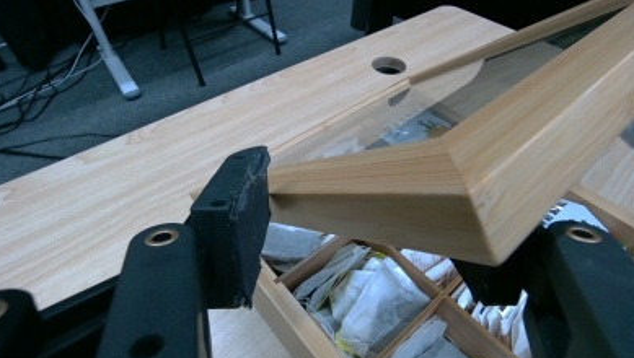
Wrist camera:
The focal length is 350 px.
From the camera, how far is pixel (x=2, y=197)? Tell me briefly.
I'd estimate 34.9 centimetres.
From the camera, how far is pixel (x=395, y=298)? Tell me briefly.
I'd estimate 20.9 centimetres.
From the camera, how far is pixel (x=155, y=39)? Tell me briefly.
I'd estimate 195.0 centimetres.
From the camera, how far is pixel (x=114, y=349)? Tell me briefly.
I'd estimate 4.9 centimetres.
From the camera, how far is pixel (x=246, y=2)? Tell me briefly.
I'd estimate 201.7 centimetres.
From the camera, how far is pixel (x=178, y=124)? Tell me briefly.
I'd estimate 42.4 centimetres.
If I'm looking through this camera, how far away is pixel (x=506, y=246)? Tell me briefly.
7.0 centimetres or so.
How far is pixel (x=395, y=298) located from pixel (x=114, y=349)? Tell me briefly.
I get 18.3 centimetres.
